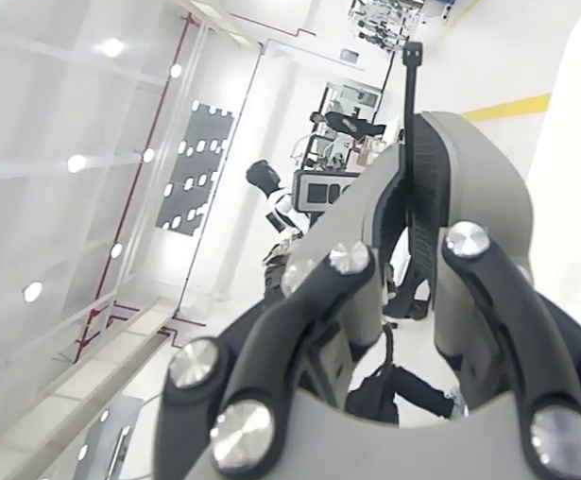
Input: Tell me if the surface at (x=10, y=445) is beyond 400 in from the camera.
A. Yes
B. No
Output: B. No
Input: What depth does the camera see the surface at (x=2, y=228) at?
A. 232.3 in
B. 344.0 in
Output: A. 232.3 in
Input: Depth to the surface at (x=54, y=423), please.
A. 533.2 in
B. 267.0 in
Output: B. 267.0 in
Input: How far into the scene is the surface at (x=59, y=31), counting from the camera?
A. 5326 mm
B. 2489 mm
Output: A. 5326 mm
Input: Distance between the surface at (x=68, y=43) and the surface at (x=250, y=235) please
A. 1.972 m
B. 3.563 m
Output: B. 3.563 m
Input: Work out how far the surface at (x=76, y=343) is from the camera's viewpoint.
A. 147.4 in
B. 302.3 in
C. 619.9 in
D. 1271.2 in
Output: B. 302.3 in
